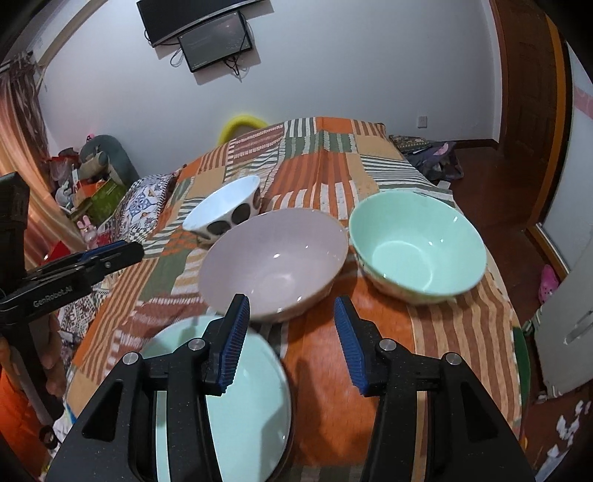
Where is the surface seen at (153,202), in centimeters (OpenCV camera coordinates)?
(-49.3, -15.9, 71.3)

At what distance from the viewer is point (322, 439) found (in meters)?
0.132

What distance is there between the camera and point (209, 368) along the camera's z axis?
6.8cm

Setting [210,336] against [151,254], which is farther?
[151,254]

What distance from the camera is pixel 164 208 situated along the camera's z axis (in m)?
0.713

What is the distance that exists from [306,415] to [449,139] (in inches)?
80.77

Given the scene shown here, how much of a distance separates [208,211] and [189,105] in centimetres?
126.7

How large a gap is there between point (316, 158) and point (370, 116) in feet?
3.841

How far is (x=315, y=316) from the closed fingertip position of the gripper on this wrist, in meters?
0.085

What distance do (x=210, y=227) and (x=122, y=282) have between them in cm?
28.8

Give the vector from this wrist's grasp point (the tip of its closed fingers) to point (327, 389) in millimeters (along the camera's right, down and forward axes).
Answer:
(29, 80, 30)

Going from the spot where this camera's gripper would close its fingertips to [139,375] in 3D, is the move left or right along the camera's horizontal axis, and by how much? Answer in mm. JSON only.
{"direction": "left", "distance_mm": 52}

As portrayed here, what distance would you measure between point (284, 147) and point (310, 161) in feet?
0.498

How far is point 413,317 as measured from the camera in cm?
17.6

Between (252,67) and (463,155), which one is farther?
(463,155)

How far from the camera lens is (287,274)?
267mm

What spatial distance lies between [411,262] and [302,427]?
7.69 inches

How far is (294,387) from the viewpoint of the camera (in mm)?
166

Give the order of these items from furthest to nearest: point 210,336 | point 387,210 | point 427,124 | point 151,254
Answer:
1. point 427,124
2. point 151,254
3. point 387,210
4. point 210,336

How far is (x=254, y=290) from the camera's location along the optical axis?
263 mm

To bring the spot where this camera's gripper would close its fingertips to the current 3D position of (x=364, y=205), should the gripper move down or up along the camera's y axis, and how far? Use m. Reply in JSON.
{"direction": "up", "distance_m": 0.080}

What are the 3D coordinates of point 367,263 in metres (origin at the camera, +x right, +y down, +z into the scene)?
(0.061, 0.013, 0.173)

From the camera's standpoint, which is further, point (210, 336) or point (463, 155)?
point (463, 155)

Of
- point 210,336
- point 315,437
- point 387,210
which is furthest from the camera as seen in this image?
point 387,210

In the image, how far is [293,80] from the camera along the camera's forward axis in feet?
3.720

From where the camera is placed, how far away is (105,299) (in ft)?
1.268

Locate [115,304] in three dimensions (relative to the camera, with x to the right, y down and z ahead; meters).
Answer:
(-0.350, 0.117, 0.352)
